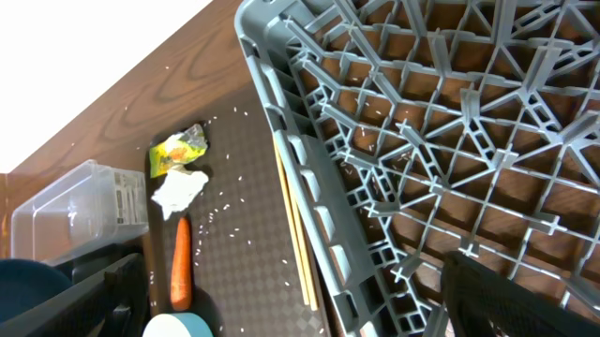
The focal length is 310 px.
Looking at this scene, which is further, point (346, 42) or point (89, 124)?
point (89, 124)

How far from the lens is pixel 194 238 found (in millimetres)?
478

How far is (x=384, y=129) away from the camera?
1.089 ft

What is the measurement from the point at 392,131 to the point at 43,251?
2.401 ft

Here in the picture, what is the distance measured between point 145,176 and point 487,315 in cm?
57.9

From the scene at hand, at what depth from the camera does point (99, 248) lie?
20.86 inches

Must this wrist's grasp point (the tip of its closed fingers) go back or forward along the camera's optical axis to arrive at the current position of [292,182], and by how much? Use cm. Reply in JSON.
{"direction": "forward", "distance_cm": 18.8}

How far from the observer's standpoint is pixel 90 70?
606mm

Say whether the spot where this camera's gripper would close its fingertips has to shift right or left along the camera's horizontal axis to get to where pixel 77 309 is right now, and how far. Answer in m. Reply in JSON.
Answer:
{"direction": "left", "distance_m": 0.046}

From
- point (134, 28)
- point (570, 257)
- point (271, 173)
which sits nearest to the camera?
point (570, 257)

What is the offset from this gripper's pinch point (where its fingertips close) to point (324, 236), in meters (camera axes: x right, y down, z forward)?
(0.025, 0.027, 0.177)

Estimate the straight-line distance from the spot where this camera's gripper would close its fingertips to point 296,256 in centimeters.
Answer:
29.6

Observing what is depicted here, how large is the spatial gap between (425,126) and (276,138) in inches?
6.01

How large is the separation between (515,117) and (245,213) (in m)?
0.333

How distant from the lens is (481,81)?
28.7 centimetres

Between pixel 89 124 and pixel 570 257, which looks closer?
pixel 570 257

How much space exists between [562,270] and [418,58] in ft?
0.762

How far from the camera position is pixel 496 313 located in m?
0.066

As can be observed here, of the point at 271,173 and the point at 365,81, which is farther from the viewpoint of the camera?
the point at 271,173

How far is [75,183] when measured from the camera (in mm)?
549

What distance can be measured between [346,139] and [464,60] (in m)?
0.142

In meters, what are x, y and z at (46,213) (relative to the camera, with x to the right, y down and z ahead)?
(-0.541, 0.101, 0.650)

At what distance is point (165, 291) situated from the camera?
500mm

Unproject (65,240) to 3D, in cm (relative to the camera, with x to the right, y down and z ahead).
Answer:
(-51.4, 16.2, 66.7)

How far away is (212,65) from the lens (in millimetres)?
503

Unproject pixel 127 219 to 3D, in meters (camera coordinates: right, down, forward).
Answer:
(-0.278, 0.086, 0.497)

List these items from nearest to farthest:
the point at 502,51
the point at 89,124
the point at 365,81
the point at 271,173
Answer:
the point at 502,51
the point at 365,81
the point at 271,173
the point at 89,124
